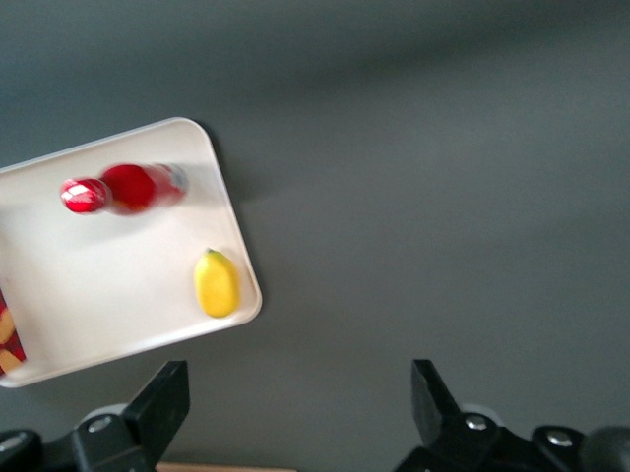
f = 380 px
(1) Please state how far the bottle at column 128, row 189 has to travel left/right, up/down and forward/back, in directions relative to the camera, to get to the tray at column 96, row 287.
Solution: 11.0 cm to the left, 10.9 cm down, 13.7 cm forward
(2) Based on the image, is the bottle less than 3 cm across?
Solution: No
